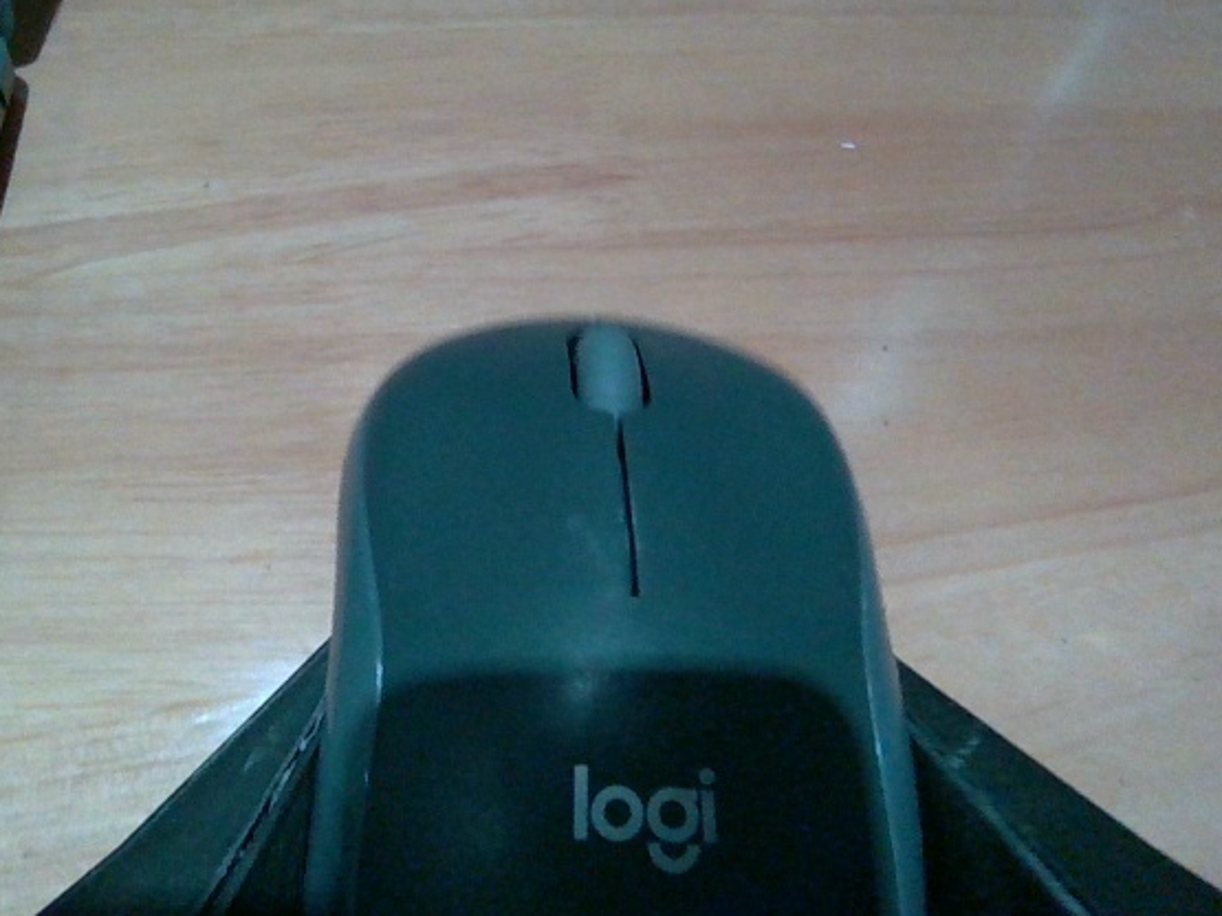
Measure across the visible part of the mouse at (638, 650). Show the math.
Physical span ≈ 5.1 cm
Edge pixels: (331, 650), (888, 650)
Span in pixels = 888 - 331 = 557 px
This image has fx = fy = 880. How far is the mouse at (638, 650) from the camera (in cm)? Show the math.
Depth = focal length · physical span / span in pixels = 880 · 5.1 / 557 = 8.1 cm
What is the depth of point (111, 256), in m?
0.17
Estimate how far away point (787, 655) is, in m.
0.08
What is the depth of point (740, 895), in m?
0.07
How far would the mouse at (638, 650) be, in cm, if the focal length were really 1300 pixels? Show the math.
Depth = focal length · physical span / span in pixels = 1300 · 5.1 / 557 = 11.9 cm
